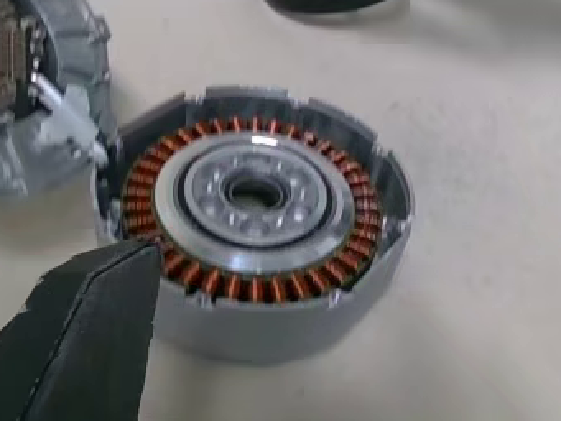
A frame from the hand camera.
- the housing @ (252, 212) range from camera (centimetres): 18.1
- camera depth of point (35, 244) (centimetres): 18.8
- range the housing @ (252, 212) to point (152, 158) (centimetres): 3.7
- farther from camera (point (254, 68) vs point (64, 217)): point (254, 68)
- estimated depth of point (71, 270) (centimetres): 8.4
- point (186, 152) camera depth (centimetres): 19.6
